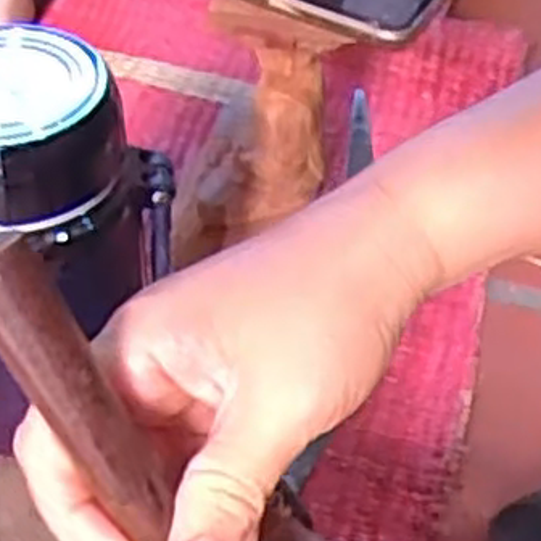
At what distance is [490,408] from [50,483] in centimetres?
34.5

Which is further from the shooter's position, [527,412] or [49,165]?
[527,412]

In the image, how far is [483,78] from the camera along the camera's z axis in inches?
29.21

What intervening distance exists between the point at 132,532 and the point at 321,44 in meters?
0.318

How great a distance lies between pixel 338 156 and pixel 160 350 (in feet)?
1.427

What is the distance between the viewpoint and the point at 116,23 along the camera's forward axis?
77.8cm

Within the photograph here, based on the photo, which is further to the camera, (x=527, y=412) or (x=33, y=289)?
(x=527, y=412)

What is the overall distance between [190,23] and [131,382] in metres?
0.546

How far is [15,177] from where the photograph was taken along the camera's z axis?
388 millimetres

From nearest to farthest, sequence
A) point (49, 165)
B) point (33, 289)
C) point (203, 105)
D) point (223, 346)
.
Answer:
point (33, 289), point (223, 346), point (49, 165), point (203, 105)

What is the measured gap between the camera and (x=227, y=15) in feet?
1.703

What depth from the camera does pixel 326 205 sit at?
11.68 inches

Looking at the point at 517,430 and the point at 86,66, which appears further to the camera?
the point at 517,430

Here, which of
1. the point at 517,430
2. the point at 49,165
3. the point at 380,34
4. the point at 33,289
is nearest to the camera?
the point at 33,289

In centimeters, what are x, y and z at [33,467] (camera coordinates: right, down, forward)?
(-6.0, 5.0, 27.1)

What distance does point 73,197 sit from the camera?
40.4cm

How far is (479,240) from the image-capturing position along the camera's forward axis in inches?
11.65

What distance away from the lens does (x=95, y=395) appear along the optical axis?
10.16 inches

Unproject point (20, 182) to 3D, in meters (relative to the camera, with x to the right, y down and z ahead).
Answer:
(-0.091, -0.032, 0.390)

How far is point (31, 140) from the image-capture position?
388mm

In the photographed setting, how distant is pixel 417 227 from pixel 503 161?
0.030m

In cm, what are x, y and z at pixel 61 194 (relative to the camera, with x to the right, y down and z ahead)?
(-7.8, -2.9, 40.2)

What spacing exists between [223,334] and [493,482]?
29.9cm
